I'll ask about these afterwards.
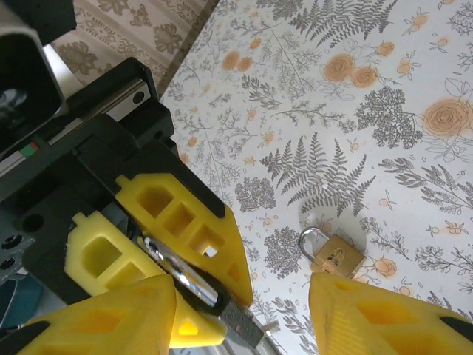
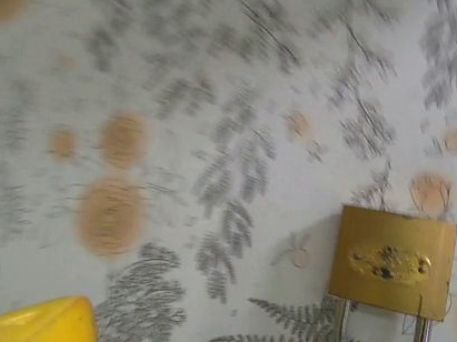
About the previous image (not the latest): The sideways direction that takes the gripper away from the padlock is left.
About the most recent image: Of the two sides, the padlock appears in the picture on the right.
